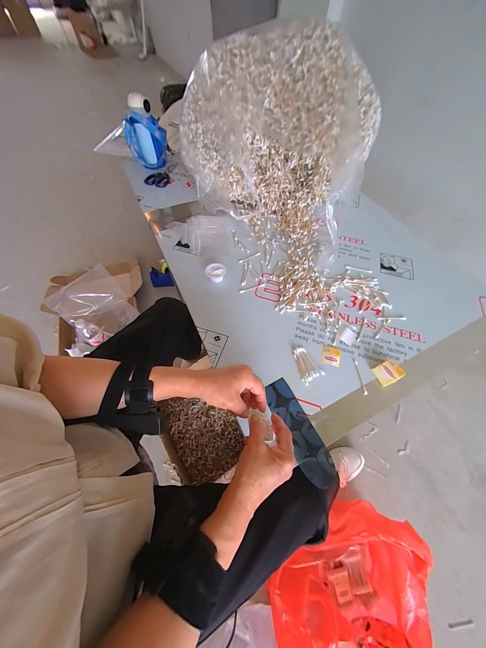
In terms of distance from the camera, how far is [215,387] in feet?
1.02

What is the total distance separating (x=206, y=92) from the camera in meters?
0.62

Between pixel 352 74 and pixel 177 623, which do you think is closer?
pixel 177 623

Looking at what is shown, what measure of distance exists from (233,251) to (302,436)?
0.52 metres

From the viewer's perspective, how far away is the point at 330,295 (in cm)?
57.8

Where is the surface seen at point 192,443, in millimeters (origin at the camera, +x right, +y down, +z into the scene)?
(-172, 408, 748)

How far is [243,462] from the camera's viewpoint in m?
0.28

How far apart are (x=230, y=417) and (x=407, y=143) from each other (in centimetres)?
129.6

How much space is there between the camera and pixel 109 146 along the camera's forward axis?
962mm

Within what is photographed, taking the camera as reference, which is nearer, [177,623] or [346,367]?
[177,623]

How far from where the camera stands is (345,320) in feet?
1.79

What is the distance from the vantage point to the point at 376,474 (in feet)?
2.50

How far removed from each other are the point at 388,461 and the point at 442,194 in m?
1.24

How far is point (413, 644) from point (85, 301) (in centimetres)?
140.1

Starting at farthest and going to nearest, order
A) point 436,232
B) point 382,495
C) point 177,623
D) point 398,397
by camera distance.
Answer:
point 436,232, point 382,495, point 398,397, point 177,623

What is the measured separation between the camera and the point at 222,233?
0.69m

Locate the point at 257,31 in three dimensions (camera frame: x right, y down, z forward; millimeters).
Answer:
(39, -774, 581)

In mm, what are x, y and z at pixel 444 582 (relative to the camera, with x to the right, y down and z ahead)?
(583, 749, 634)

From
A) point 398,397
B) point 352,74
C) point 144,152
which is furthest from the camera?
point 144,152

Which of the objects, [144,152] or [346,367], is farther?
[144,152]

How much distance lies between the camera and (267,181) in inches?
27.72

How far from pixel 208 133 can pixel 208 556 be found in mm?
903

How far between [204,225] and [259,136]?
29.1 cm
